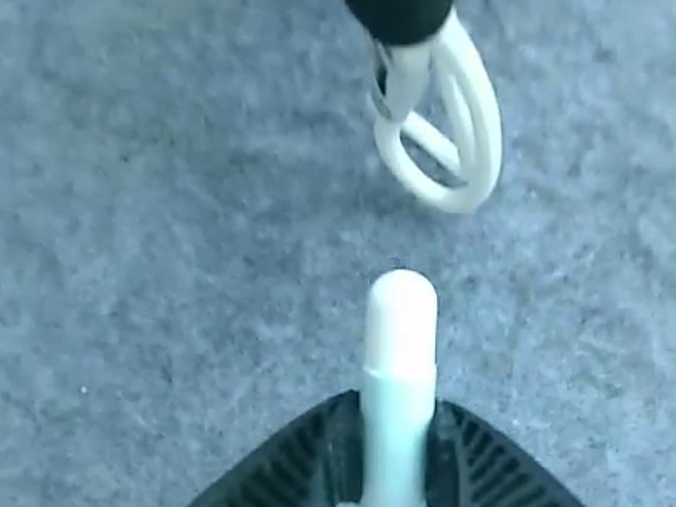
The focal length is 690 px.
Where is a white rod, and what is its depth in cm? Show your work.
Position in the image: (403, 307)
Opposite edges: (365, 459), (423, 461)
Size in pixels = √((423 - 365)² + (461 - 459)²) = 58 px
Real size ≈ 1.0 cm
Distance from the camera = focal length × real size / size in pixels = 690 × 1.0 / 58 = 11.9 cm
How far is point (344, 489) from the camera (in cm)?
11.7
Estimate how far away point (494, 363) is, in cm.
18.9
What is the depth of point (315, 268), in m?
0.19
